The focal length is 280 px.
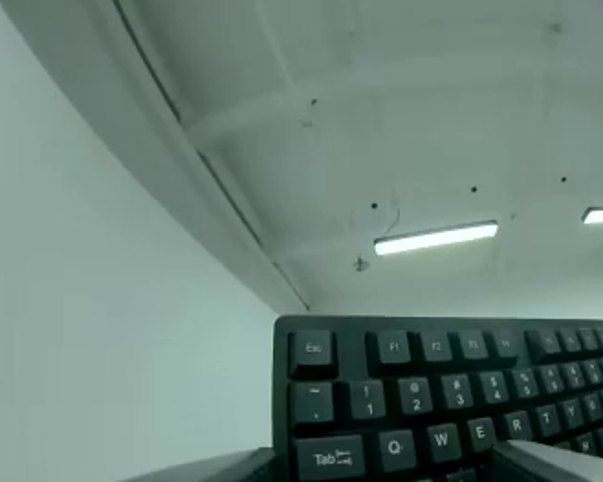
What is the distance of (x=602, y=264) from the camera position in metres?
2.54

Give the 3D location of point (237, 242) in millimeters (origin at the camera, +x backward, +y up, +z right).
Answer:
(-2949, -9, -651)

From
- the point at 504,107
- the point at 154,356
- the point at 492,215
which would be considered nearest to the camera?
the point at 154,356

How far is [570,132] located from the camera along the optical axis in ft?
6.22

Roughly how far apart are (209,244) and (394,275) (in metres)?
2.40

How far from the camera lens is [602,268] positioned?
98.71 inches

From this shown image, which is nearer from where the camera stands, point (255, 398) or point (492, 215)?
point (255, 398)

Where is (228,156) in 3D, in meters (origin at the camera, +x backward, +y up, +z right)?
(-2.731, 0.791, -0.692)

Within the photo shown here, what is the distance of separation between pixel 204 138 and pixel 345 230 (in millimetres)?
1656

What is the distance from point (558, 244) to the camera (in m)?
2.73

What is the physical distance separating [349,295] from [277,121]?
2522 millimetres

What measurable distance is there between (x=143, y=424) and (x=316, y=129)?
7.856 feet

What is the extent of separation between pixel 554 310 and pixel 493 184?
1914 millimetres

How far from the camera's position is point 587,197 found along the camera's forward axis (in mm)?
2221

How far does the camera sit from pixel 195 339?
1.70m

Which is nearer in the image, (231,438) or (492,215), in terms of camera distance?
(231,438)

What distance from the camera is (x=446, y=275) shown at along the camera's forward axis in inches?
137.08

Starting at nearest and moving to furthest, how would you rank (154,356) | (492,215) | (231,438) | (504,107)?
(154,356)
(231,438)
(504,107)
(492,215)

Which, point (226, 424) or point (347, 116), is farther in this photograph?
point (347, 116)

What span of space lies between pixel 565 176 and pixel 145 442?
13.579ft

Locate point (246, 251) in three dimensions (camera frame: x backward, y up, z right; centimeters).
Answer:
(-306.9, -10.7, -58.4)

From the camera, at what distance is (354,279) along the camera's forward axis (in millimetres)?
3784

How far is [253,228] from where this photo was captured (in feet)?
10.50
